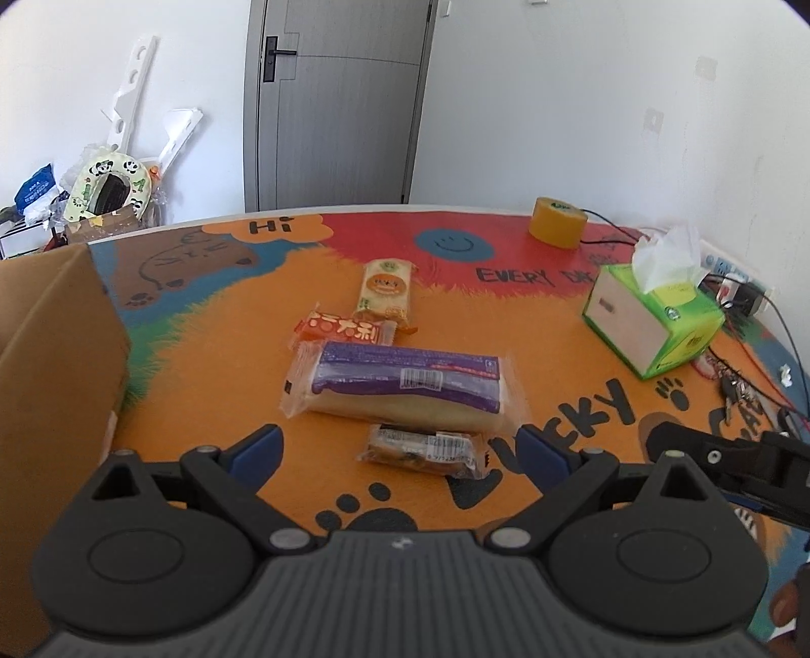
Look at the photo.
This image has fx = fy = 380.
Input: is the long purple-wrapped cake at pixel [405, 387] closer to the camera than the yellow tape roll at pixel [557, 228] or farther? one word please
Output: Closer
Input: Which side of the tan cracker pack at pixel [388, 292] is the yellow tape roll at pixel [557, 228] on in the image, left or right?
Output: Right
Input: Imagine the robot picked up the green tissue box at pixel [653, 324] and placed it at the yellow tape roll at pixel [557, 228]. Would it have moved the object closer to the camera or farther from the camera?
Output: Farther
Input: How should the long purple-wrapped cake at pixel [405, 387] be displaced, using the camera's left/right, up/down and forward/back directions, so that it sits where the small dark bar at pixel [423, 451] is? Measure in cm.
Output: 0.9 centimeters right, 3.1 centimeters down, 1.2 centimeters back
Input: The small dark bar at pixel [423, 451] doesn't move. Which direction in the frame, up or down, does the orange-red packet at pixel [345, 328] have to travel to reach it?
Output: Down
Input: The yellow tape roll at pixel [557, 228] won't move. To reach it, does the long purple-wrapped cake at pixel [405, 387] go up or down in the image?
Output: Up
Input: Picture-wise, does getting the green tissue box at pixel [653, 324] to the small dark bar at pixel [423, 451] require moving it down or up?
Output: Down
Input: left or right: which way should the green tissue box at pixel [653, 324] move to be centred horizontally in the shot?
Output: Left
